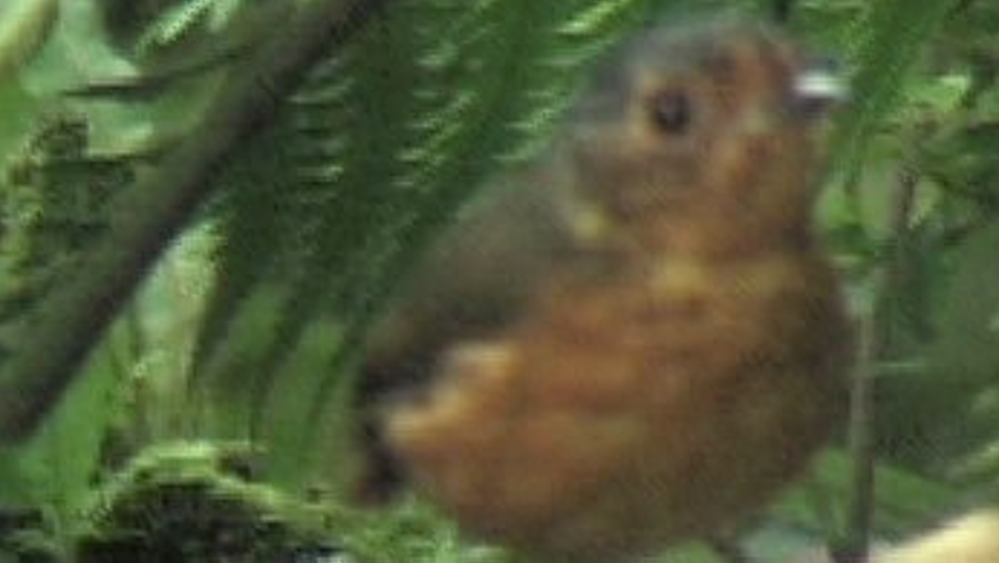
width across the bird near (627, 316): 0.056 meters
